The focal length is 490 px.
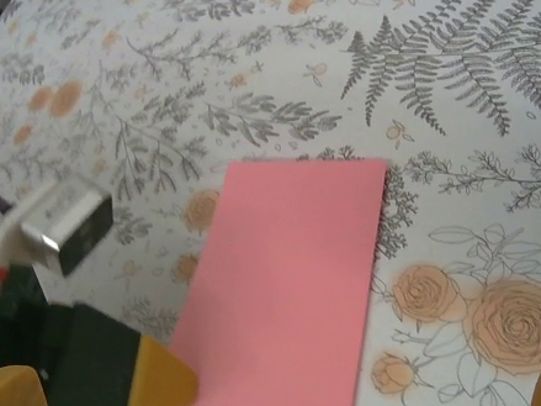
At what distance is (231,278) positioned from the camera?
10.63 inches

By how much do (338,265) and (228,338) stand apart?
2.71 inches

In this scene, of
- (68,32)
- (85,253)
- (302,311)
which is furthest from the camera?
(68,32)

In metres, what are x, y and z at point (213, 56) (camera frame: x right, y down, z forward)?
(-0.042, -0.110, 0.367)

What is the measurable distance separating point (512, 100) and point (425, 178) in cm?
5.7

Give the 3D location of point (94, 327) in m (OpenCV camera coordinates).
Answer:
(-0.078, 0.055, 0.216)

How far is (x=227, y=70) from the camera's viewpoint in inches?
13.92

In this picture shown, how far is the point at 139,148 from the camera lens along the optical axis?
0.366 m

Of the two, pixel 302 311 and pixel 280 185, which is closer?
pixel 302 311

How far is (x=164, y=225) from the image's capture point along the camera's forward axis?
0.322 m

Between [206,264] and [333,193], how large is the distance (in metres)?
0.084

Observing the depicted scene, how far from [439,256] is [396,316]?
0.114 ft

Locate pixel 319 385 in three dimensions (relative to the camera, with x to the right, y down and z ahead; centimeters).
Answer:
(2.3, 8.5, 22.5)

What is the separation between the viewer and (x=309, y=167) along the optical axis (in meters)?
0.281

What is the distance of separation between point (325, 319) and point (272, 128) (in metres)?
0.129

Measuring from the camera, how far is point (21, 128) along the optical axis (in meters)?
0.465

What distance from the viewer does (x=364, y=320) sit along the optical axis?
230 mm

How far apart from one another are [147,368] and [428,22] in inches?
9.48

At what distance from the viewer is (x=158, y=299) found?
0.299 m

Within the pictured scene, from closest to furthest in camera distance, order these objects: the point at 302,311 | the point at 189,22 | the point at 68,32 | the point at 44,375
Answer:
1. the point at 44,375
2. the point at 302,311
3. the point at 189,22
4. the point at 68,32

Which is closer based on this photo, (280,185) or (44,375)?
(44,375)

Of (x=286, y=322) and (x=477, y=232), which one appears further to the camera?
(x=286, y=322)

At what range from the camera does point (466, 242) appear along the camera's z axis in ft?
0.727
